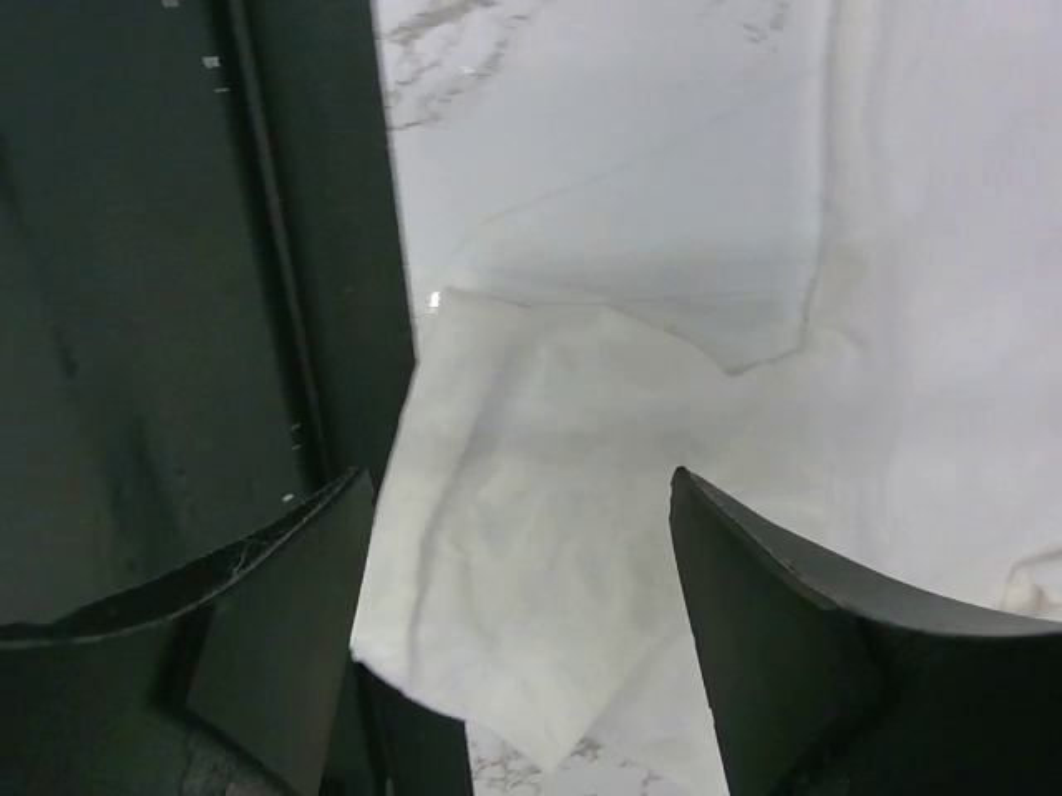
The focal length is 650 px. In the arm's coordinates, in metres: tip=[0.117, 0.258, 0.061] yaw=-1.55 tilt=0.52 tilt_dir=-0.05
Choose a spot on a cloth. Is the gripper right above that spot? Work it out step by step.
Cloth: pixel (521, 609)
Spot straight below the gripper: (514, 410)
Error right in the image ≈ 0.001 m
Error up in the image ≈ -0.075 m
Image right, in the arm's axes = (cos(yaw), sin(yaw)) = (cos(-1.55), sin(-1.55)) = (0.021, -1.000)
Image up, in the arm's axes = (-sin(yaw), cos(yaw)) = (1.000, 0.021)
Move = error right × image right + error up × image up = 0.001 × (0.021, -1.000) + (-0.075) × (1.000, 0.021) = (-0.075, -0.003) m
Goal = tip + move = (0.117, 0.258) + (-0.075, -0.003) = (0.042, 0.255) m
Distance to move = √((-0.075)² + (-0.003)²) = 0.075 m
Lined up (within 0.02 m)? 0.075 ≥ 0.02, so no
